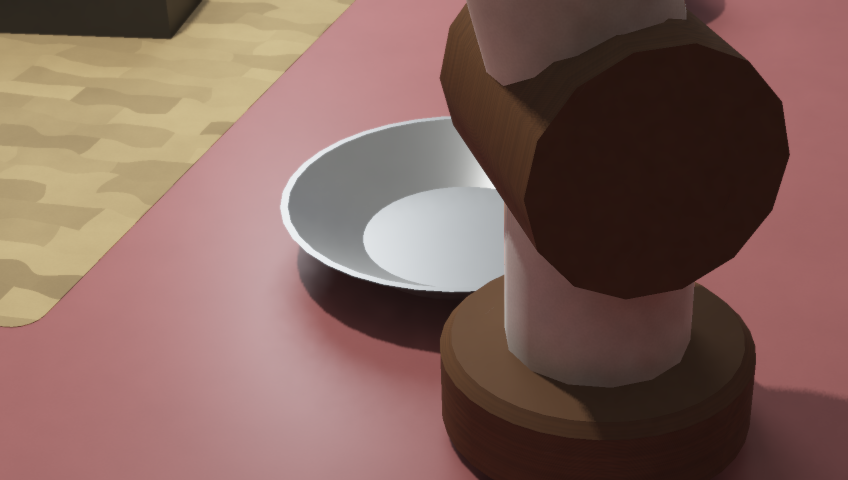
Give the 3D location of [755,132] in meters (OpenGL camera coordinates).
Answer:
(0.096, 0.031, -0.427)

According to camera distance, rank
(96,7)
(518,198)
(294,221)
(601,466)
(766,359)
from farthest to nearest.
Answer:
(96,7)
(294,221)
(766,359)
(601,466)
(518,198)

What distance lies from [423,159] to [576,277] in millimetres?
246

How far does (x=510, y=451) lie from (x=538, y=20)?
14.5cm

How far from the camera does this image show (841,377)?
537 mm

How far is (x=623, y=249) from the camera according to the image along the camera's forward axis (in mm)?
435

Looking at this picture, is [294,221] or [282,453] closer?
[282,453]

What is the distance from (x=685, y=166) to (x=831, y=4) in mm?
470

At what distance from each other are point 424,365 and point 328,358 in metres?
0.037

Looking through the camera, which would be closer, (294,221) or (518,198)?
(518,198)

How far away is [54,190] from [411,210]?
0.170 metres

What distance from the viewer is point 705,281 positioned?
59.7 cm

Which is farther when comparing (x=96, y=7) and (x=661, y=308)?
(x=96, y=7)

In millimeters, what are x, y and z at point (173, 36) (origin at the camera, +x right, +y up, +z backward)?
(-144, 117, -841)

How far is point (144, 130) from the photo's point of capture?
0.735m

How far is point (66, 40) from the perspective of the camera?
0.841 m

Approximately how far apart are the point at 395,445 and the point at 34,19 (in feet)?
1.459

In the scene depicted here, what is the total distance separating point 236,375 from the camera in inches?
21.66

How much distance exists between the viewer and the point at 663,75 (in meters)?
0.409

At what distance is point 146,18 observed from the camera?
2.734 ft

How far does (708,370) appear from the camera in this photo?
484mm

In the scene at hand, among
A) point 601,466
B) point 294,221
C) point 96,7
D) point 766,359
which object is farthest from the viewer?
point 96,7

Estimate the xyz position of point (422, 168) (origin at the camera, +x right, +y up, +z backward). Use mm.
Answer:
(-1, 33, -669)
